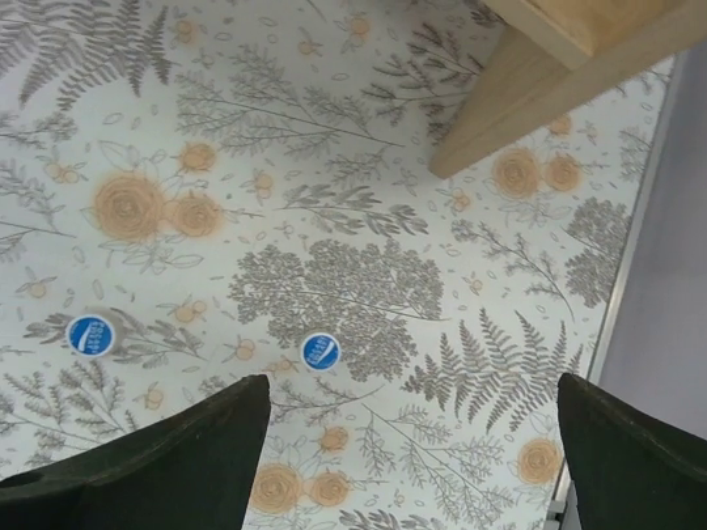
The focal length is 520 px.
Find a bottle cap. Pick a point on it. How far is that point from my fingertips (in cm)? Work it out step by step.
Where the fingertips would meet: pixel (412, 386), depth ≈ 14.9 cm
Bottle cap: pixel (318, 347), depth ≈ 36.6 cm
Forward = object depth − fingertip depth = 36.6 − 14.9 = 21.7 cm
Right of the fingertips ≈ -6.8 cm
Down from the fingertips ≈ 0.0 cm
Distance = √(forward² + right² + down²) = √(21.7² + (-6.8)² + 0.0²) = 22.7 cm
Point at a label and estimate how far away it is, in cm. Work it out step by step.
Position in the image: (89, 333)
Opposite edges: (67, 336), (114, 336)
Apparent size = 114 − 67 = 47 px
Real size ≈ 2.8 cm
Distance = focal length × real size / apparent size = 520 × 2.8 / 47 = 31.0 cm
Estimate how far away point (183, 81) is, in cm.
33.9
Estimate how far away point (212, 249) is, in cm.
35.3
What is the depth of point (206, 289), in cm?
35.5
